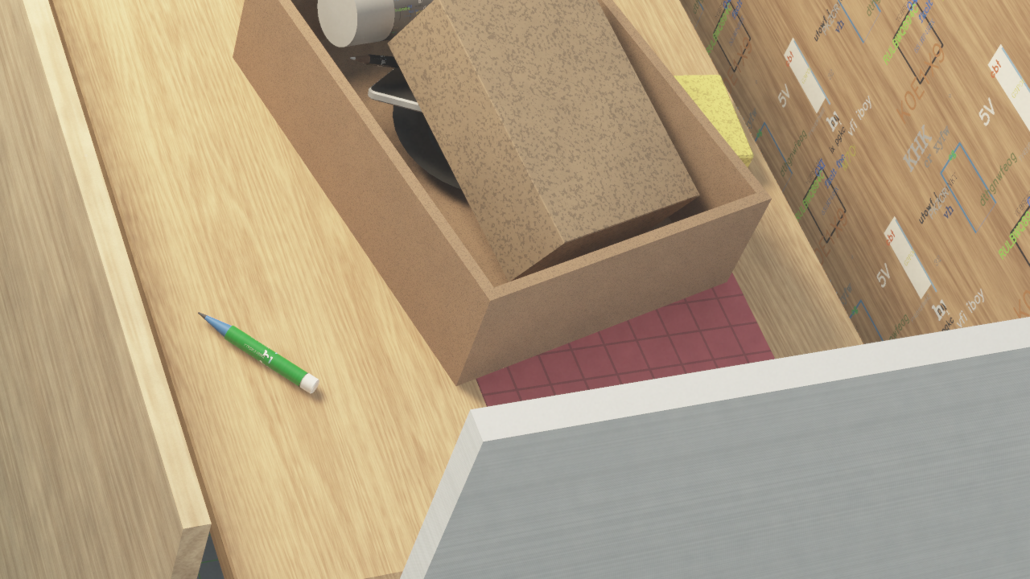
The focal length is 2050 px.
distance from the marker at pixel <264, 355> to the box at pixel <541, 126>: 30 centimeters
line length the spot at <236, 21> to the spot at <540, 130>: 36 centimeters
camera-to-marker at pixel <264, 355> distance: 168 centimeters
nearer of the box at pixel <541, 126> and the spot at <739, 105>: the box at pixel <541, 126>
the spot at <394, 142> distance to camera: 187 centimeters
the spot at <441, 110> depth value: 176 centimeters
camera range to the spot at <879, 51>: 238 centimeters
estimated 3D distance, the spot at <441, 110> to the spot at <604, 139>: 14 centimeters
